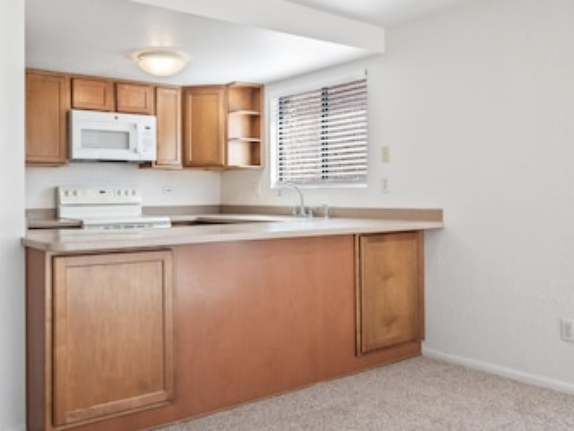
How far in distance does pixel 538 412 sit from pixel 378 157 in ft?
6.50

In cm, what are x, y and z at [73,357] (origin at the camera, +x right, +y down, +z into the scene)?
(-89, 59, 241)

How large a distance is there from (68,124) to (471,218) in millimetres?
3188

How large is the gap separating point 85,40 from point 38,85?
1.13 metres

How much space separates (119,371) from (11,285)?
2.04ft

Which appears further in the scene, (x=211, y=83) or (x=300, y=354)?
(x=211, y=83)

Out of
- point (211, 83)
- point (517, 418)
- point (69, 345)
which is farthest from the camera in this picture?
point (211, 83)

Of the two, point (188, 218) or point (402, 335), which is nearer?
point (402, 335)

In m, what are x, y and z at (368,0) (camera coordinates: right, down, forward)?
(0.49, -1.31, 3.53)

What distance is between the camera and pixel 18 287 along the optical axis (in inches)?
101

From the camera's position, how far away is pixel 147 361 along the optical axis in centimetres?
262

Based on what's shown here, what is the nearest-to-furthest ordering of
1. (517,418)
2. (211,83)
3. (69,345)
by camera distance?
(69,345)
(517,418)
(211,83)

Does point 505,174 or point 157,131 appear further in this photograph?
point 157,131

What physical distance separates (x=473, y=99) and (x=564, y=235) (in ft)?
3.21

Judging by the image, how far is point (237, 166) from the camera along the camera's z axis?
5271mm

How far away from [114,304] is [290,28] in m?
2.03

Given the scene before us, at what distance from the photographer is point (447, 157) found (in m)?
3.80

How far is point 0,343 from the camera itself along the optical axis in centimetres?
254

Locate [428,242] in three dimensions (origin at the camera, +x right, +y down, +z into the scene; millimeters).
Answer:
(936, 174, 3952)

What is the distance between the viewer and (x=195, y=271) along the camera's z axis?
111 inches

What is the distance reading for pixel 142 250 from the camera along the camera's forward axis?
102 inches

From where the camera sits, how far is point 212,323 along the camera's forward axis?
114 inches

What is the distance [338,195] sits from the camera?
4564 millimetres
